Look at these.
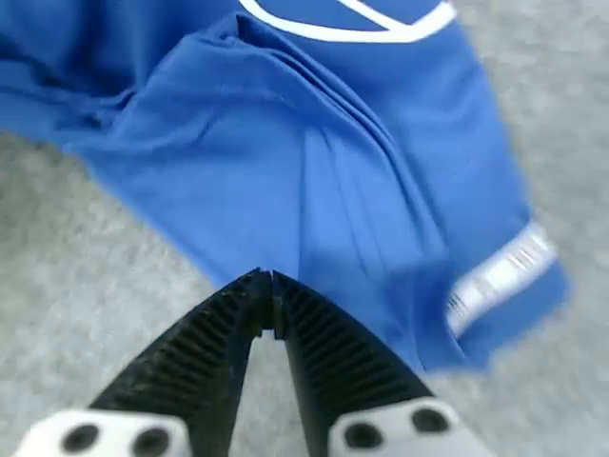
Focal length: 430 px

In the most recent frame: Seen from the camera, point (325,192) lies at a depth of 15 cm.
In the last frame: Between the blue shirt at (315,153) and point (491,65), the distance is 7 cm.
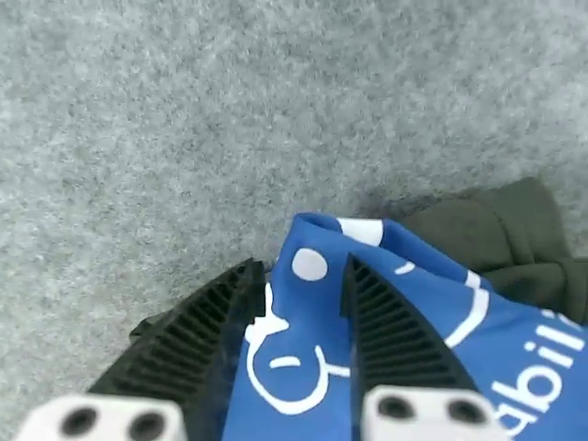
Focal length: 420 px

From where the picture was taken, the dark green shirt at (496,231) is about 15 cm away.
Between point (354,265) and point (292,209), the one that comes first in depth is point (354,265).
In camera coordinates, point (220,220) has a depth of 17 cm.
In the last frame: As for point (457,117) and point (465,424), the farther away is point (457,117).
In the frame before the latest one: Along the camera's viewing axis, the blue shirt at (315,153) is 15 cm out.
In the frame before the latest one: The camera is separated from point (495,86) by 15 cm.
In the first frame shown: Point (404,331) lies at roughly 15 cm from the camera.
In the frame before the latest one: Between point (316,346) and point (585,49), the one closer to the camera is point (316,346).
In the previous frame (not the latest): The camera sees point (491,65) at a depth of 15 cm.
